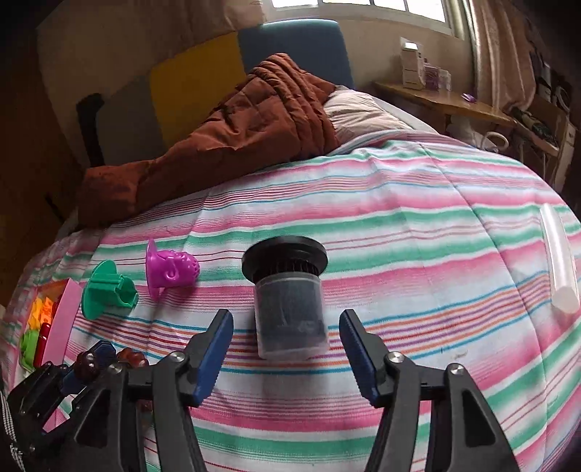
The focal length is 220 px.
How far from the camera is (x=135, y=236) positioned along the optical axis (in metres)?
0.267

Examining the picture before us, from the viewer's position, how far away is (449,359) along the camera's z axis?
10.8 cm

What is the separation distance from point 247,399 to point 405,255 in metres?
0.165

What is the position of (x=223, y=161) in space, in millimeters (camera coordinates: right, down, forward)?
(-86, -129, 284)

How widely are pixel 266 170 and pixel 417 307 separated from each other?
0.261 meters

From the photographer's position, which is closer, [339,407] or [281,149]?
[339,407]

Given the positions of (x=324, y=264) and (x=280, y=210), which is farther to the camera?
(x=280, y=210)

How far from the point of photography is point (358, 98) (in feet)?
1.357

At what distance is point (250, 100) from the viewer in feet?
1.075

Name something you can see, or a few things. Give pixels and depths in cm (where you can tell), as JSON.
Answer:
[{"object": "clear tube", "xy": [559, 269]}, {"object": "black lid", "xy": [285, 251], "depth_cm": 12.8}]

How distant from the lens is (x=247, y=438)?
102 mm

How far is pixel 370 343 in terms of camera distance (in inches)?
3.32

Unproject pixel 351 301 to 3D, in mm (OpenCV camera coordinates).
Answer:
(48, 35, 157)

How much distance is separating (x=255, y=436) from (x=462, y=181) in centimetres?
35.4

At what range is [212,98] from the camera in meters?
0.629

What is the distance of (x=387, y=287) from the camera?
15.7cm

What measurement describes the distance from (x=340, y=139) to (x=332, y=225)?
22.3 centimetres

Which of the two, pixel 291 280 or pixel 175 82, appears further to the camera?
pixel 175 82
